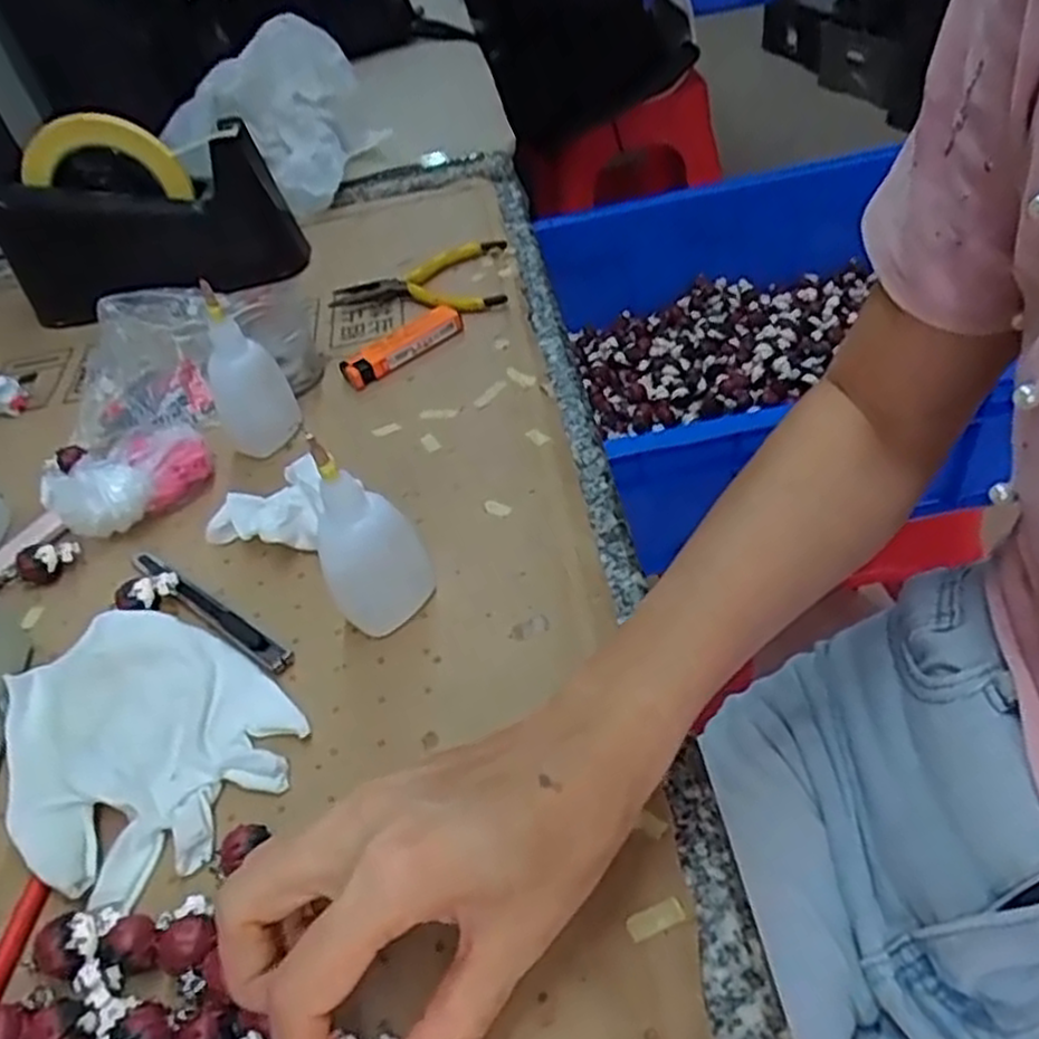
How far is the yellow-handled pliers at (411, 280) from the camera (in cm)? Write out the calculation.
Edge pixels: (332, 294), (506, 295)
Physical size across the line of sight ≈ 11.8 cm
Size in pixels = √((506 - 332)² + (295 - 294)²) = 174 px
Focal length ≈ 830 px
Distance = focal length · physical size / size in pixels = 830 · 11.8 / 174 = 56.3 cm
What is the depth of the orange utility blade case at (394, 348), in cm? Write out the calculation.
Edge pixels: (344, 378), (459, 313)
Physical size across the line of sight ≈ 8.1 cm
Size in pixels = √((459 - 344)² + (378 - 313)²) = 132 px
Distance = focal length · physical size / size in pixels = 830 · 8.1 / 132 = 50.9 cm
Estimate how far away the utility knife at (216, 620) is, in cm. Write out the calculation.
Edge pixels: (135, 558), (288, 668)
Physical size across the line of sight ≈ 8.8 cm
Size in pixels = √((288 - 135)² + (668 - 558)²) = 188 px
Distance = focal length · physical size / size in pixels = 830 · 8.8 / 188 = 38.9 cm
